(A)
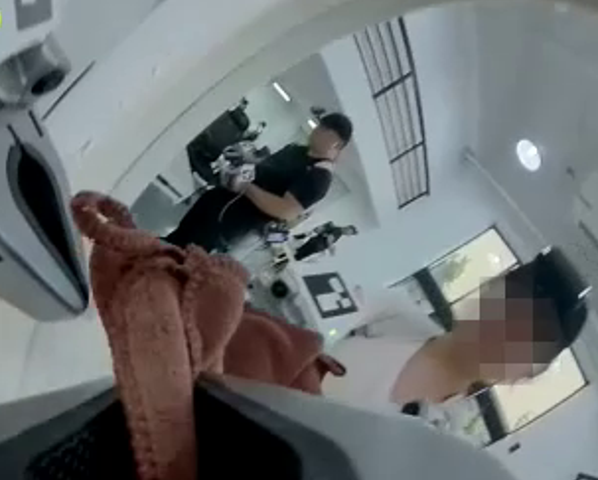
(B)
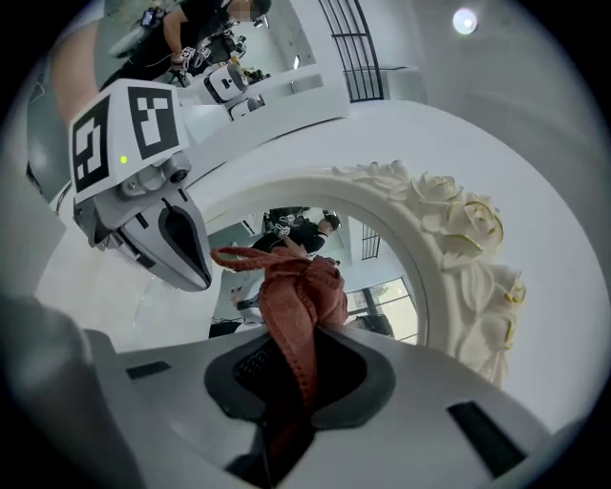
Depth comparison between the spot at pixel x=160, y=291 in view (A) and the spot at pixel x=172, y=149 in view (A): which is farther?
The spot at pixel x=172, y=149 in view (A)

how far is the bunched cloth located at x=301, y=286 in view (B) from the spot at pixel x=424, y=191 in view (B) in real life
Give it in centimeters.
14.3 cm

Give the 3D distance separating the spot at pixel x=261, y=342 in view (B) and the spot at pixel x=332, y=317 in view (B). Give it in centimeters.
5.4 cm

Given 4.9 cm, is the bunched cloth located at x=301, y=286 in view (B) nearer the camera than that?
No

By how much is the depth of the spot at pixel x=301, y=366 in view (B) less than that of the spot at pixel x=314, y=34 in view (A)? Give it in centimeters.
20.0 cm

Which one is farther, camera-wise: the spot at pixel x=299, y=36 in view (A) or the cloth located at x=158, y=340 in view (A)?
The spot at pixel x=299, y=36 in view (A)

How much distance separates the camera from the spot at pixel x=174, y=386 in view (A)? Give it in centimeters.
7.8 cm

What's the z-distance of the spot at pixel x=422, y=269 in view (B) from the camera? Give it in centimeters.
10.1 cm

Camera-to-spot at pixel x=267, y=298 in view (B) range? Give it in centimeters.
8.5 cm

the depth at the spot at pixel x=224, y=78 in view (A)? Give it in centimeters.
27.2 cm

